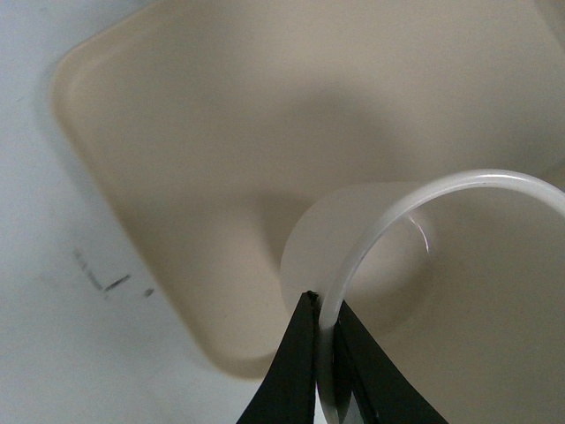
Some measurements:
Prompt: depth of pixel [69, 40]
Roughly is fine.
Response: Close to 21cm.

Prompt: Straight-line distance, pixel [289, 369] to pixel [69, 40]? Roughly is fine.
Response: Somewhere around 23cm.

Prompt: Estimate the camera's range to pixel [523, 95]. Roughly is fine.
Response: Around 23cm.

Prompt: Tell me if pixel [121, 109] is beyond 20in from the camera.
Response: no

